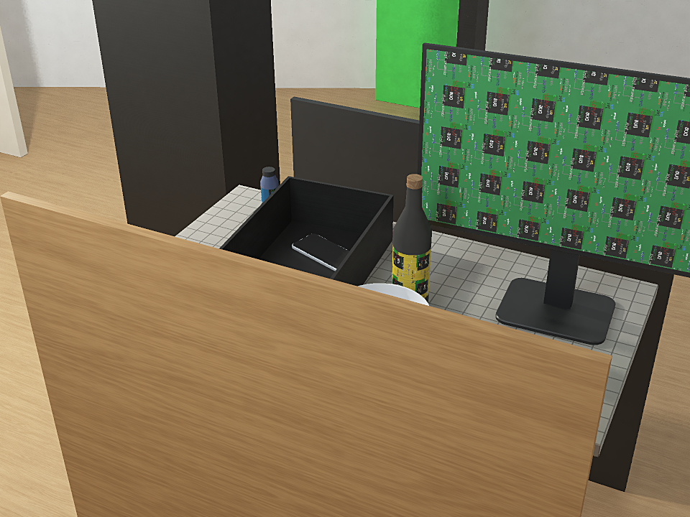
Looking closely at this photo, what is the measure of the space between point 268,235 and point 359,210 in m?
0.22

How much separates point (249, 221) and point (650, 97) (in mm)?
852

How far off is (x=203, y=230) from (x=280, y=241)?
0.20 m

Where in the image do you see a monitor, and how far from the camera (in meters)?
[557,171], 1.705 meters

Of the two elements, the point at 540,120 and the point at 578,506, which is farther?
the point at 540,120

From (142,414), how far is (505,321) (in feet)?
2.42

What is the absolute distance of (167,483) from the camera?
1830 millimetres

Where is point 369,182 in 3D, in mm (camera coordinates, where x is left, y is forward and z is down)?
(-67, 2531, -213)

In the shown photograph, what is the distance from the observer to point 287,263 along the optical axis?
6.636ft

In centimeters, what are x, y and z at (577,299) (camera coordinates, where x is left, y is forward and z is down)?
(-48.2, 188.7, 8.6)

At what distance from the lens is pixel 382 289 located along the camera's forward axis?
1.83 metres

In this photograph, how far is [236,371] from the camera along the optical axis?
1561 millimetres

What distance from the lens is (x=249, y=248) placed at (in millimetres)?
1983

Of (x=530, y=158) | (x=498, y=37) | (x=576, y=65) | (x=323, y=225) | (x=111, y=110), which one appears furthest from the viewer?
(x=498, y=37)

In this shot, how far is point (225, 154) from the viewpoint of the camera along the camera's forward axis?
3078 millimetres

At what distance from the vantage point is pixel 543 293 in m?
1.91

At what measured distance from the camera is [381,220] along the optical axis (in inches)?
78.38

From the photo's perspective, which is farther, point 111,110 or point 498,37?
point 498,37

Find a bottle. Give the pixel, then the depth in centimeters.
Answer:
(412, 242), 175.9 centimeters
